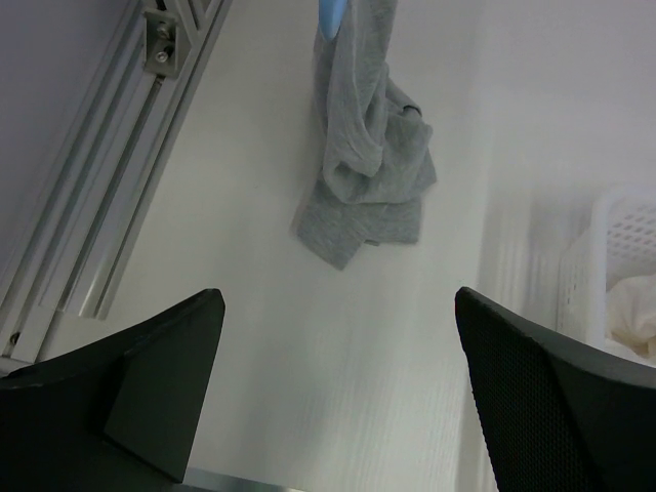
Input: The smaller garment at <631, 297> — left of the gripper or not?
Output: no
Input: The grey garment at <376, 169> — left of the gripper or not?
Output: no
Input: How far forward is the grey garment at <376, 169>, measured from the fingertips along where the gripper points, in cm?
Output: 17.7 centimetres
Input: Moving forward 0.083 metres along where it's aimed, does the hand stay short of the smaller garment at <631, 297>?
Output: yes
